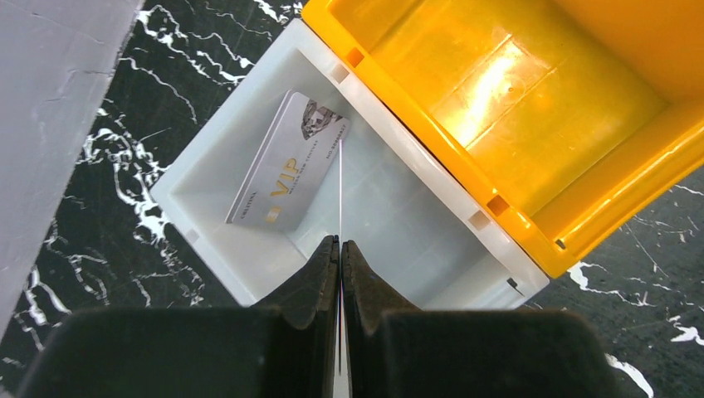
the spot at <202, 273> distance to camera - 0.279 m
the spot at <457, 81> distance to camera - 0.219 m
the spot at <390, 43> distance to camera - 0.226 m
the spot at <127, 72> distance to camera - 0.283 m
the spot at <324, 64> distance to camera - 0.163 m
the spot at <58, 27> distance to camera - 0.242 m
